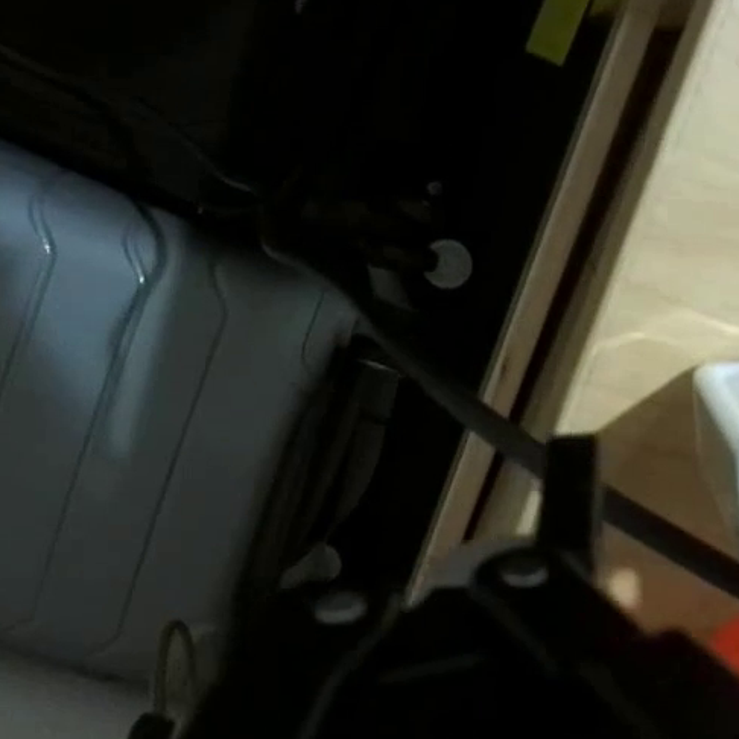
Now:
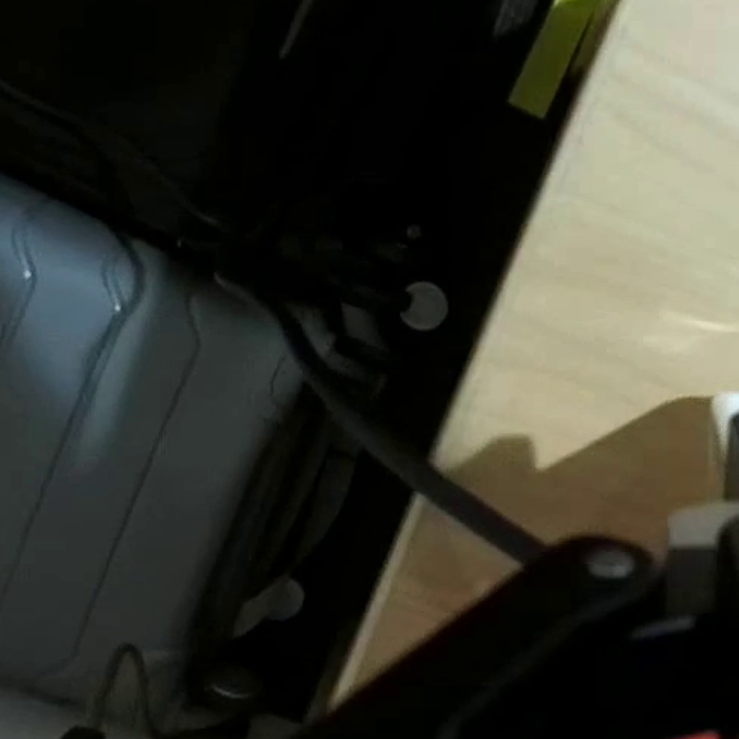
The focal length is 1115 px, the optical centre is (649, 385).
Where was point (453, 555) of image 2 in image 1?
hidden
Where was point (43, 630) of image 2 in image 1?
[85, 608]
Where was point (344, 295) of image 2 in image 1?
[370, 257]
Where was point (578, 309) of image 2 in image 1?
[700, 275]
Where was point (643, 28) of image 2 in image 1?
out of view
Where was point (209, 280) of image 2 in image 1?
[232, 247]
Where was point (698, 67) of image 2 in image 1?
out of view
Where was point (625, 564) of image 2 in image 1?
on the gripper
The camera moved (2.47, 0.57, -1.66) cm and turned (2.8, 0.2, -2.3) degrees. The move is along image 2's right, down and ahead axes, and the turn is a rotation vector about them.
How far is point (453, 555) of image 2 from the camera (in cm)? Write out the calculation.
Match in image 1: hidden, so can't triangulate
Depth by eye: about 24.3 cm
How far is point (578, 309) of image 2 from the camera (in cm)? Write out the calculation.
Match in image 1: (700, 275)
Lens distortion: small
Without the rotation = (700, 275) rotated by (-2.8, -0.2, 2.3) degrees = (699, 332)
Disparity in x = 699 - 578 = 121 px
Pixels from centre = 699 - 649 = 50 px
Depth = (focal length * move right - pixels from centre * move ahead) / disparity = (1115 * 2.47 - 50 * (-1.66)) / 121 = (2754.05 - (-83)) / 121 = 2837.05 / 121 = 23.4 cm
